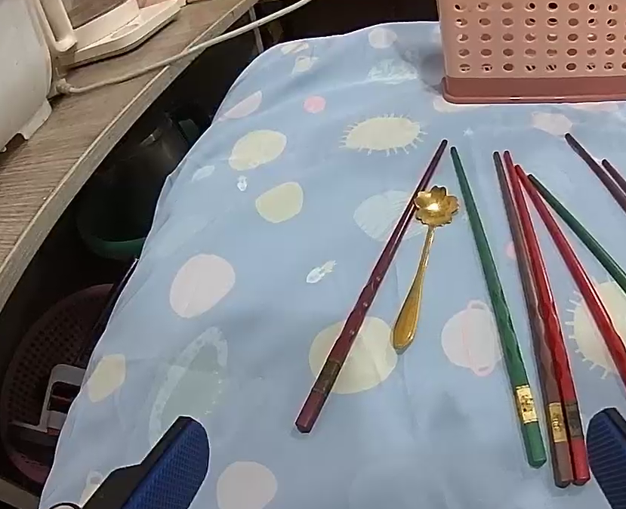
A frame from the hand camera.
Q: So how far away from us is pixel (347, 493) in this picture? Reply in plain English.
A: The depth is 18.5 cm.
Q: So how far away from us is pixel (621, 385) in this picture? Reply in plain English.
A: The depth is 18.3 cm.
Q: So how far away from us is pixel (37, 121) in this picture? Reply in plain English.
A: The depth is 43.2 cm.
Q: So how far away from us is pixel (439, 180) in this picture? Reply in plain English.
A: The depth is 31.3 cm.
